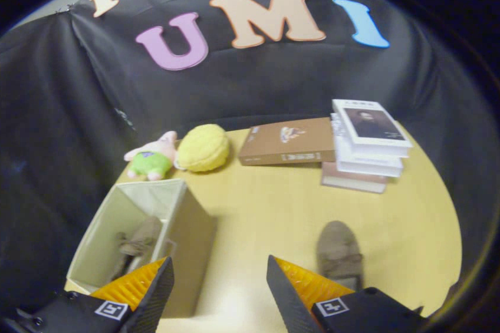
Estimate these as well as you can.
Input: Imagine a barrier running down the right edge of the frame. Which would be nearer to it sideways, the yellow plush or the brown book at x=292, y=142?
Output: the brown book
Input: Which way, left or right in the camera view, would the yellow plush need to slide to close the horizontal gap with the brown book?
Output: right
